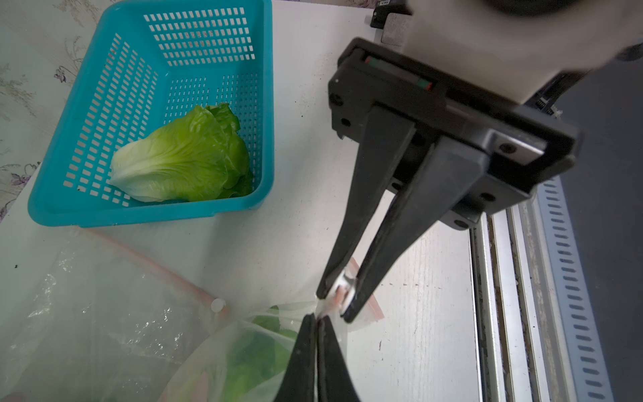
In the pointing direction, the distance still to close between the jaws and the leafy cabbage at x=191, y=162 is 0.203 meters.
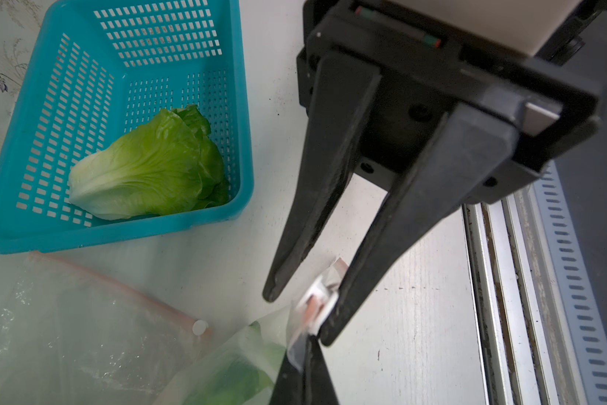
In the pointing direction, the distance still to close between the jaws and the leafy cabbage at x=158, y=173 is 0.198 meters.
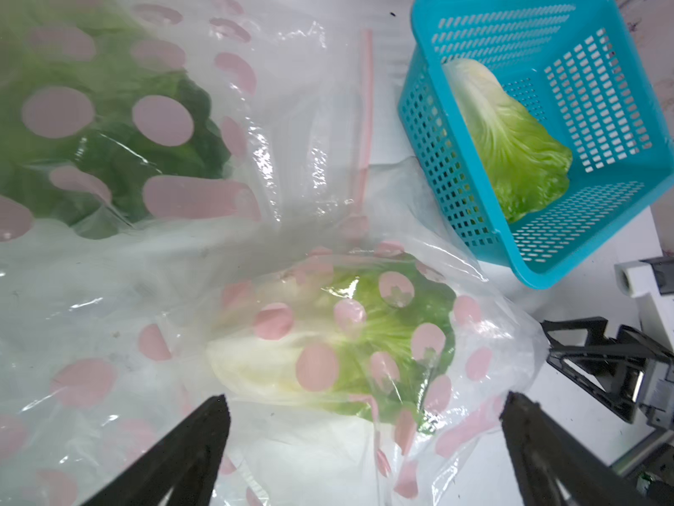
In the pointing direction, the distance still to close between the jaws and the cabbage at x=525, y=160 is 0.223 meters.
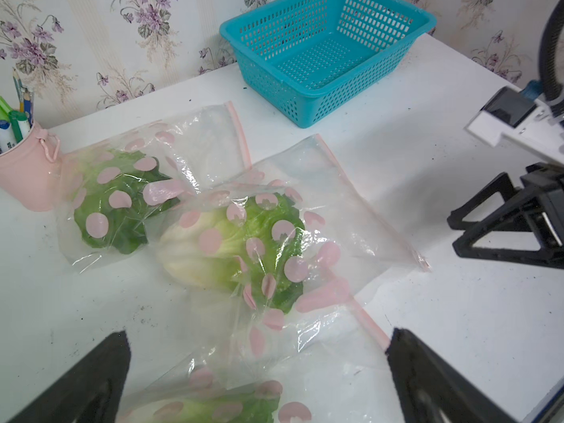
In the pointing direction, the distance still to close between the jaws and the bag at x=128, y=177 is 0.221 meters.
